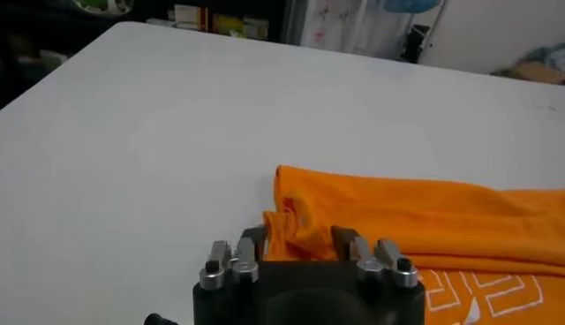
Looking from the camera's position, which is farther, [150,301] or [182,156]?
[182,156]

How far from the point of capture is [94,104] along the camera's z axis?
32.9 centimetres

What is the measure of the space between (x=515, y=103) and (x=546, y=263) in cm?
43.5

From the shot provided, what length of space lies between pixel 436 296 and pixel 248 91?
331 millimetres

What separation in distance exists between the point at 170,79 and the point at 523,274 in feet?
1.499

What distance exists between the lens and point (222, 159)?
0.967ft

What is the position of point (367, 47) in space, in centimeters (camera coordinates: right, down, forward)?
(56.2, -79.1, 191.6)

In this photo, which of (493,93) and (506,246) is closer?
(506,246)

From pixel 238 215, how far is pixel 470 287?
0.207 meters

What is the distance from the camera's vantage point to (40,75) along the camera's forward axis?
158.4cm

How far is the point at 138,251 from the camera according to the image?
204 mm

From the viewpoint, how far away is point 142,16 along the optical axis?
1.606 meters

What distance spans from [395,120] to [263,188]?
252 millimetres

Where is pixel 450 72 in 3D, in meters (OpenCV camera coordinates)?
(0.381, -0.213, 0.655)

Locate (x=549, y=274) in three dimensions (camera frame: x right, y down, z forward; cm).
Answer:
(24.0, 9.6, 26.0)

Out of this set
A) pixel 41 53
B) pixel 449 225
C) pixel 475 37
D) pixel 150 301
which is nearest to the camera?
pixel 150 301

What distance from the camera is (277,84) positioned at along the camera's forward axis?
0.453m

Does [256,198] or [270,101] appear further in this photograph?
[270,101]

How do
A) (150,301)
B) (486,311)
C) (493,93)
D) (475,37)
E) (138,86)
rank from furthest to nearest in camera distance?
(475,37)
(493,93)
(138,86)
(486,311)
(150,301)

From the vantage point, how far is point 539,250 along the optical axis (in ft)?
0.857

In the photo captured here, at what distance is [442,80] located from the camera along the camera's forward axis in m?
0.602

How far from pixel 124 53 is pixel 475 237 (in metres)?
0.517

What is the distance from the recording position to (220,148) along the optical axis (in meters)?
0.308
